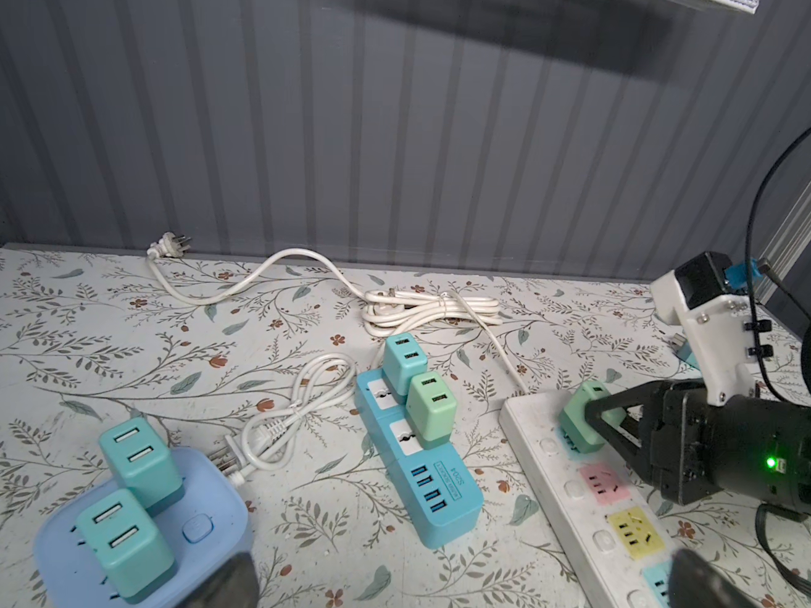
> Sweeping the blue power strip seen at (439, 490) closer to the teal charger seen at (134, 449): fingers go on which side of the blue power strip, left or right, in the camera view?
right
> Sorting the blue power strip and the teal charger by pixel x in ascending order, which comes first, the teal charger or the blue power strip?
the teal charger
